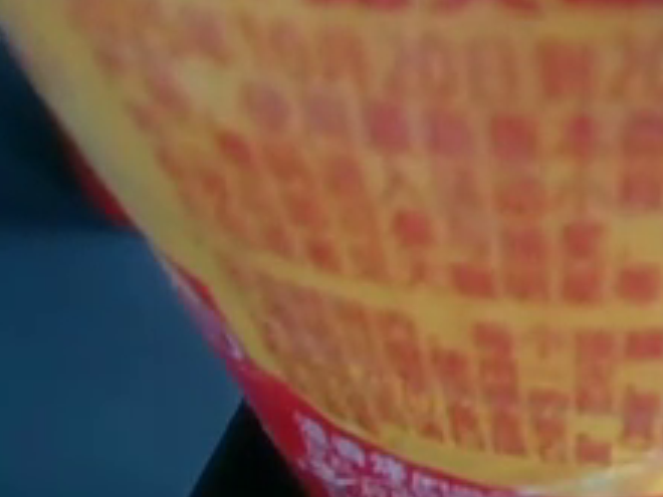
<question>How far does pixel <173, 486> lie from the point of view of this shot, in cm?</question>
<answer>Its depth is about 28.4 centimeters.</answer>
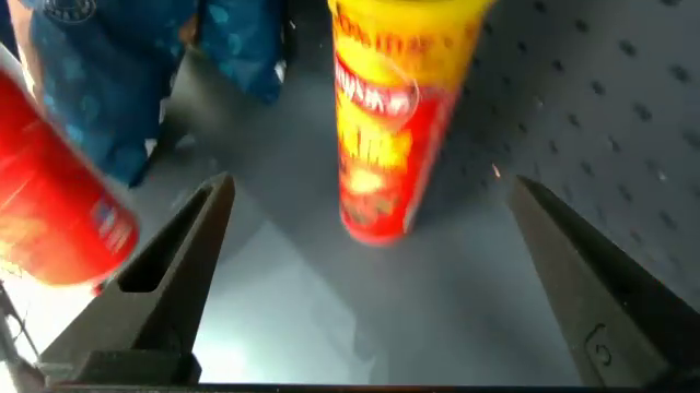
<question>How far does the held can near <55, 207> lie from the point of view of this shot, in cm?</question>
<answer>Its depth is about 17.3 centimeters.</answer>
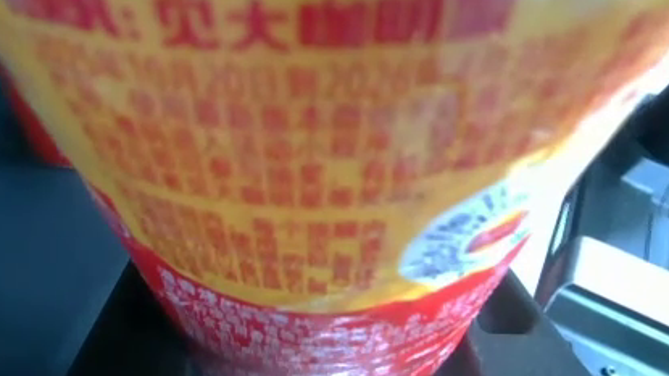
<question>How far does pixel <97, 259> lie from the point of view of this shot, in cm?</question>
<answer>Its depth is about 27.3 centimeters.</answer>
